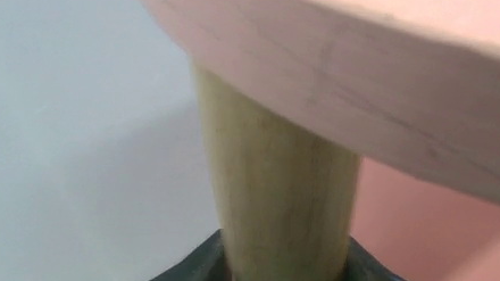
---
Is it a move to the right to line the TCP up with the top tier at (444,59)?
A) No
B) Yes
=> B
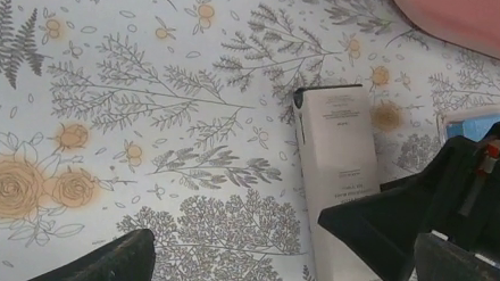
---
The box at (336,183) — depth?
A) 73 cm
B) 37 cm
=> B
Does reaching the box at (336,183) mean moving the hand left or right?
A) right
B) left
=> A
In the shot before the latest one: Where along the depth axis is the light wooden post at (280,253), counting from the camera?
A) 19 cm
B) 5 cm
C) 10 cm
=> C
